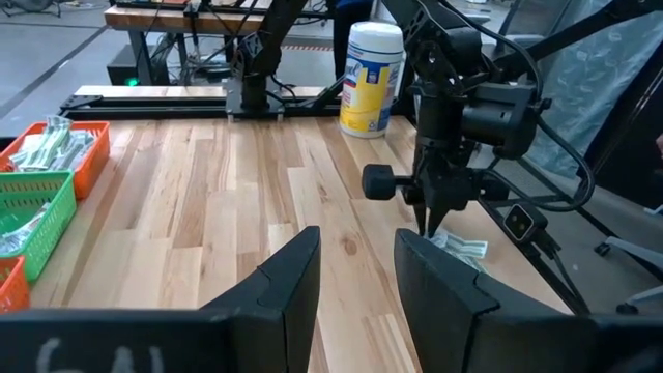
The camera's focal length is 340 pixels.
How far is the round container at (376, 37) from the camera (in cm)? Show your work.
True size ≈ 21.8 cm
Edges: (365, 137), (379, 23)
Apparent size = √((379 − 365)² + (137 − 23)²) = 115 px
Distance from the camera = focal length × true size ÷ apparent size = 340 × 21.8 ÷ 115 = 64.5 cm
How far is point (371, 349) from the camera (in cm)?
35.4
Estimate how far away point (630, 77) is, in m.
1.763
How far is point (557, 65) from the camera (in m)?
2.111
